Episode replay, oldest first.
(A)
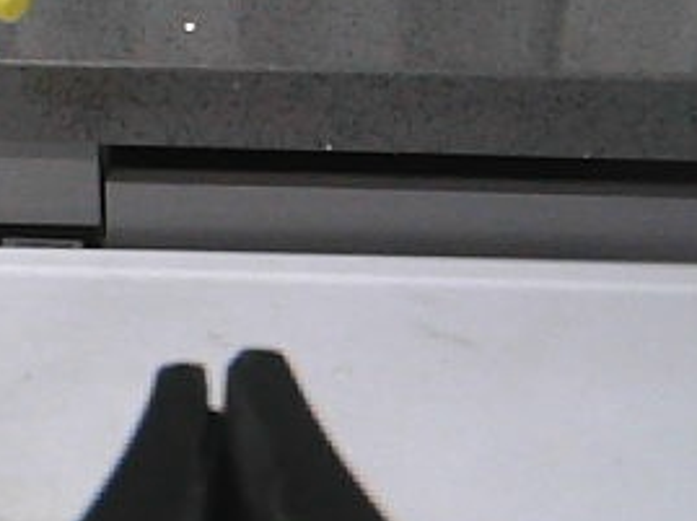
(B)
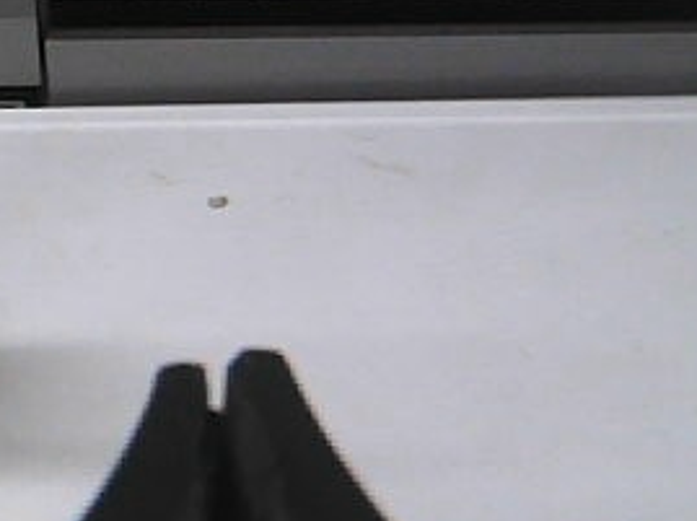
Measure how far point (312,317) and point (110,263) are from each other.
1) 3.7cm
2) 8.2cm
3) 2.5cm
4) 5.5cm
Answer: 2
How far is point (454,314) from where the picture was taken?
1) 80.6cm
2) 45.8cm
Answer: 2
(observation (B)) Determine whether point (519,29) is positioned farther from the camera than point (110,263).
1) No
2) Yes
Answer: 2
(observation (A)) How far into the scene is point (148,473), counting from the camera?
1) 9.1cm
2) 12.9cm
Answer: 1
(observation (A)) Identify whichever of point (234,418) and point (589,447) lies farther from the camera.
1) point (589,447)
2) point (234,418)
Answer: 1
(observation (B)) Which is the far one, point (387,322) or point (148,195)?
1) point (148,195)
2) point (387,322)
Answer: 1
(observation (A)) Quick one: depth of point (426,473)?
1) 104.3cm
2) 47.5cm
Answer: 2
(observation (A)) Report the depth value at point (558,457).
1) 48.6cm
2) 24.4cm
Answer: 1
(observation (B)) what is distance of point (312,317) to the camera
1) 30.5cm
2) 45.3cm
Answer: 2
